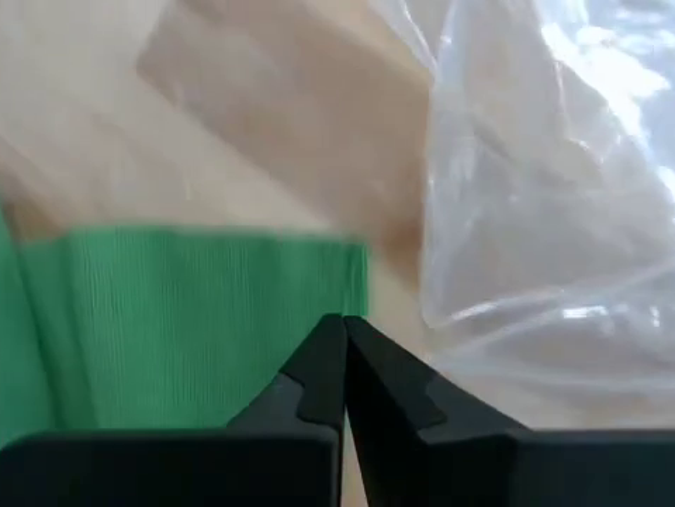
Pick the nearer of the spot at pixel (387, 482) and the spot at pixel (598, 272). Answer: Pretty sure it's the spot at pixel (387, 482).
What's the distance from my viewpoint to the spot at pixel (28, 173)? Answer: It's 15 cm away.
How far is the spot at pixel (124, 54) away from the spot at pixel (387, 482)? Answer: The distance is about 14 cm.
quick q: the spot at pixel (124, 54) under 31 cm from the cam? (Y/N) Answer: Y.
